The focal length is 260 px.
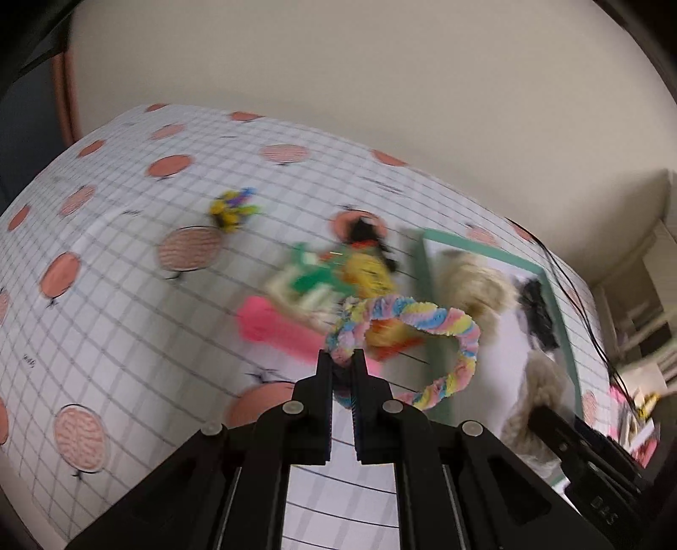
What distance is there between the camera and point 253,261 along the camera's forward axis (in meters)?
0.231

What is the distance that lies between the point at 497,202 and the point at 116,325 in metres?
0.618

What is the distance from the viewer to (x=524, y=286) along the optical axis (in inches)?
11.14

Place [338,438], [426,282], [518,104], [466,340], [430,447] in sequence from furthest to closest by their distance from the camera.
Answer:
[518,104] > [426,282] > [338,438] > [466,340] > [430,447]

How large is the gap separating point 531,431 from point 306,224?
27.3cm

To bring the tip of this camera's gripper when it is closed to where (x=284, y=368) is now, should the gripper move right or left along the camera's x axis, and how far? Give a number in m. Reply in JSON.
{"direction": "left", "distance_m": 0.039}

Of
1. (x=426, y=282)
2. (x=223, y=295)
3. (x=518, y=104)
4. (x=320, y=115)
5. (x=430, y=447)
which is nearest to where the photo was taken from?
(x=430, y=447)

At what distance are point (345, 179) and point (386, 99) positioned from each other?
0.207 metres

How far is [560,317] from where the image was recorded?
259 millimetres

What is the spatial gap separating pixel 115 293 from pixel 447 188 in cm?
48.6

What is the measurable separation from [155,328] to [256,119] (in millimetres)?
420

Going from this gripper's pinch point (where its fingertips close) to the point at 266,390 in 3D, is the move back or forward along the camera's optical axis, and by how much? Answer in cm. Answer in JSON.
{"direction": "forward", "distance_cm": 4.3}

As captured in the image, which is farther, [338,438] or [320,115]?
[320,115]

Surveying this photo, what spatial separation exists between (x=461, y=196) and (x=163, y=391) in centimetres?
48.2

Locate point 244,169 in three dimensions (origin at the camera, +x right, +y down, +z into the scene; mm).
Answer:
(-123, -162, 303)

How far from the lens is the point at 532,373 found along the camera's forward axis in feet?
0.433

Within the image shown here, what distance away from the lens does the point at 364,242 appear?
0.236m

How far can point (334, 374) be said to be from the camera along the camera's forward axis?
0.109m

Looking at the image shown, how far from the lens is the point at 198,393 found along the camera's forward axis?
6.26 inches

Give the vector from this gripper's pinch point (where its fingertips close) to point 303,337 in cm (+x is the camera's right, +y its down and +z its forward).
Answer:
(-2.3, -0.3, 4.6)

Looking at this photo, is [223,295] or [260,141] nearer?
[223,295]

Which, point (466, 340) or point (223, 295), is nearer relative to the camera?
point (466, 340)

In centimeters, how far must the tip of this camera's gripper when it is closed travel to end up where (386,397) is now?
4.9

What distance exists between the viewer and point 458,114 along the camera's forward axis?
34.2 cm

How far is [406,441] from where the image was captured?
61 millimetres

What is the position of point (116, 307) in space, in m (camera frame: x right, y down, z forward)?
(-0.198, 0.015, 0.171)

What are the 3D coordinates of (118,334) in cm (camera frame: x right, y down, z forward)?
(-18.5, 3.6, 16.0)
